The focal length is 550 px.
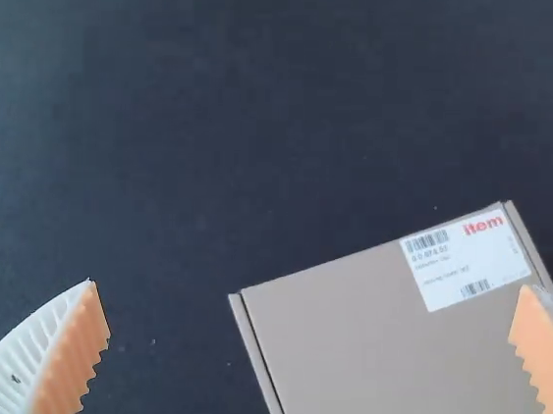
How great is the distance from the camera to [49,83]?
0.51 meters

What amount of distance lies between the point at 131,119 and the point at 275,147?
0.14m

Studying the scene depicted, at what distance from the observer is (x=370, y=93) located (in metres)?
0.46

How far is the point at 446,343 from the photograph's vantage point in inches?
10.47

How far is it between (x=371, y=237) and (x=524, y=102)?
8.12 inches

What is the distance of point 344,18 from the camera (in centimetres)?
51.6

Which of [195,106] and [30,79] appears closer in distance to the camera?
[195,106]

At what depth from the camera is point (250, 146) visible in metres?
0.45

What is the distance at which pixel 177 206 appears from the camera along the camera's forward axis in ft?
1.39

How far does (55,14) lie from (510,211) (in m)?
0.55

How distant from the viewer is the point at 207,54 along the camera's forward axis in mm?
503

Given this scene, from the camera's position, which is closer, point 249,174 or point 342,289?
point 342,289

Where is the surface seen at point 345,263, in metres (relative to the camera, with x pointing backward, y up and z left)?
(-0.293, -0.031, -0.037)

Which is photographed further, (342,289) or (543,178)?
(543,178)

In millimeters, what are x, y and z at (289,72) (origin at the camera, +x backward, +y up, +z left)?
(-483, 123, -11)

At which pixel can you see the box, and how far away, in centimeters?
(397, 332), 27.2 centimeters

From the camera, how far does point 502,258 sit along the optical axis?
11.27 inches

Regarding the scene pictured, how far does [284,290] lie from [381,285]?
52 millimetres
